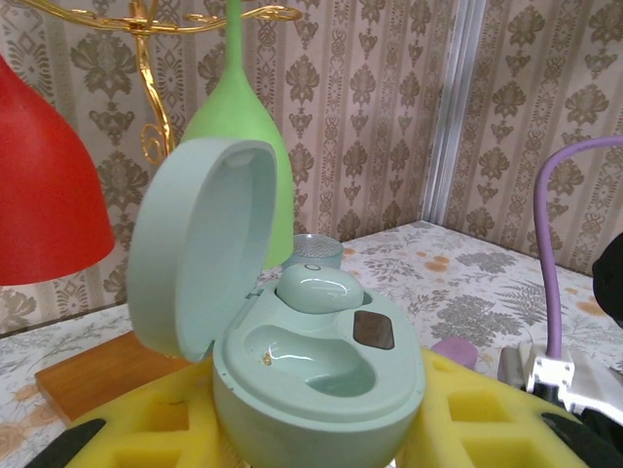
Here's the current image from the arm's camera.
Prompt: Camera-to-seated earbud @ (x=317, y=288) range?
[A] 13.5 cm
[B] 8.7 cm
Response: B

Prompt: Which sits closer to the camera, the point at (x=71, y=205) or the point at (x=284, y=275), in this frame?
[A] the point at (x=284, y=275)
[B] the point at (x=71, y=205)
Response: A

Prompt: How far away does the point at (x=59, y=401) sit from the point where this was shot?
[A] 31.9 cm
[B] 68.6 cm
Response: A

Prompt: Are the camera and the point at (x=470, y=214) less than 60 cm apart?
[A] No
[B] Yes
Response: A

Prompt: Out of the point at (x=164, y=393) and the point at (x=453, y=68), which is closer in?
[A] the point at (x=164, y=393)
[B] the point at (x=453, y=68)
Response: A

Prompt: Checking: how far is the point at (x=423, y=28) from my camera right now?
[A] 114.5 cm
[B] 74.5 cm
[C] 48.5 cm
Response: B

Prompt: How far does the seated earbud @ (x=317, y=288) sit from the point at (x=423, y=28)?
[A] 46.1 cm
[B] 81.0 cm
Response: B

